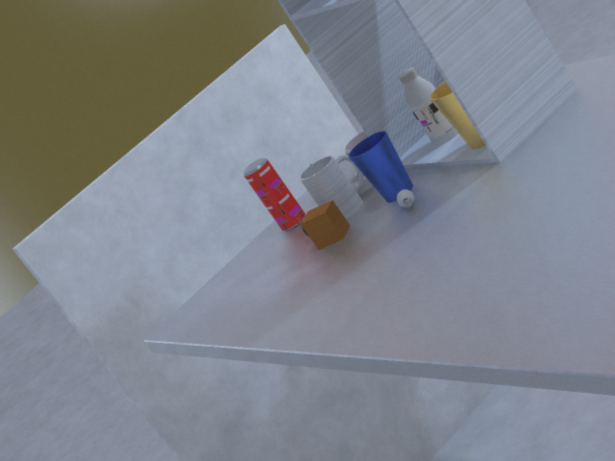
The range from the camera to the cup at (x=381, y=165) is 214 cm.
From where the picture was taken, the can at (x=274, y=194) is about 234 cm away.
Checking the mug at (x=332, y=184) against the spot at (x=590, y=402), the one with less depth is the mug at (x=332, y=184).
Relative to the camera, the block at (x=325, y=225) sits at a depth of 216 cm.
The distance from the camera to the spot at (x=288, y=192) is 236 cm.
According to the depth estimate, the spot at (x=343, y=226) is 218 cm from the camera.
